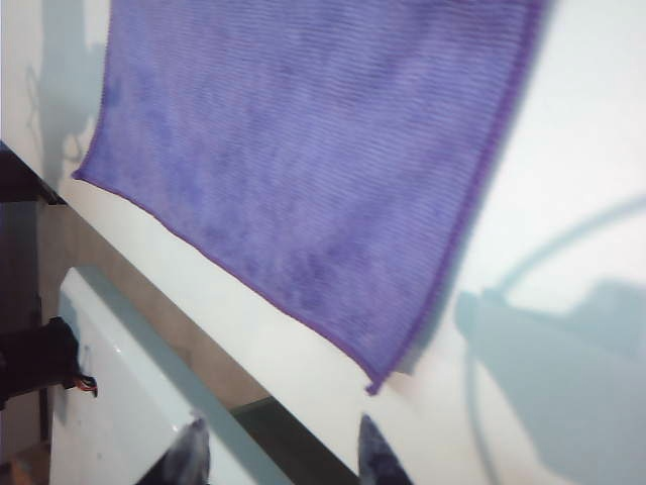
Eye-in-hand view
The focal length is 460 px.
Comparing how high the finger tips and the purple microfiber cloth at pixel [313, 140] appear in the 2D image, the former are lower.
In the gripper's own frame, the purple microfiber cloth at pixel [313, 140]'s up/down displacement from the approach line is 13 millimetres up.
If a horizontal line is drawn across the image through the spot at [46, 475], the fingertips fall above it.
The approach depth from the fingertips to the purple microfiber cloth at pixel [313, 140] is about 135 millimetres.
